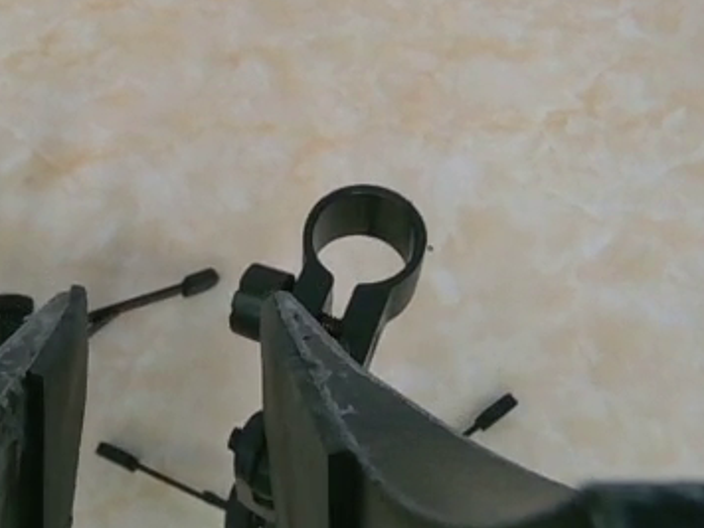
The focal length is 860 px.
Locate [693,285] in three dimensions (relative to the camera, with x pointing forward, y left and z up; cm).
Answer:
(49.6, -17.7, -1.0)

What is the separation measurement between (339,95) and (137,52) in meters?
0.14

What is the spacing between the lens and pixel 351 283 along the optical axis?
0.49 meters

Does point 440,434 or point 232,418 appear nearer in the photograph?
point 440,434

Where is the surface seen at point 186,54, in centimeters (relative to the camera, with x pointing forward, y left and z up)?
(54.9, 10.9, 13.8)

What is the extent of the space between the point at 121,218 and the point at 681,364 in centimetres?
31.5

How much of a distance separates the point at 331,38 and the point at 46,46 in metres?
0.19

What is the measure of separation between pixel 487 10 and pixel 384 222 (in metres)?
0.38

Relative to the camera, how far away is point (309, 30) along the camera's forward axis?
1.825 ft

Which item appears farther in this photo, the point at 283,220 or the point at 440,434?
the point at 283,220

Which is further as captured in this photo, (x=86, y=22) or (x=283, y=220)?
(x=86, y=22)

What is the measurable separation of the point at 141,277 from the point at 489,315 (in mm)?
196

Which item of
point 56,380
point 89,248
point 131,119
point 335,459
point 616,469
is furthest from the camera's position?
point 131,119

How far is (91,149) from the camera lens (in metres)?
0.52

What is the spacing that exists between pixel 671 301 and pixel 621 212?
2.16 inches

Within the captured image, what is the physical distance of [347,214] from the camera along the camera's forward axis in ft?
0.72

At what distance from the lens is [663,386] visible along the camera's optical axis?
1.559ft

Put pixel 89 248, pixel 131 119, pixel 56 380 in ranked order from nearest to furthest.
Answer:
pixel 56 380 → pixel 89 248 → pixel 131 119

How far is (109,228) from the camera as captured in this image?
503 mm

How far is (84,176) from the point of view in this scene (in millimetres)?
515

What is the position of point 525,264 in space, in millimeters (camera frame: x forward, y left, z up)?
(499, -92, 1)

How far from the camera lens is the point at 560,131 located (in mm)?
530

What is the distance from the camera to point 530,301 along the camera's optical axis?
0.49 m
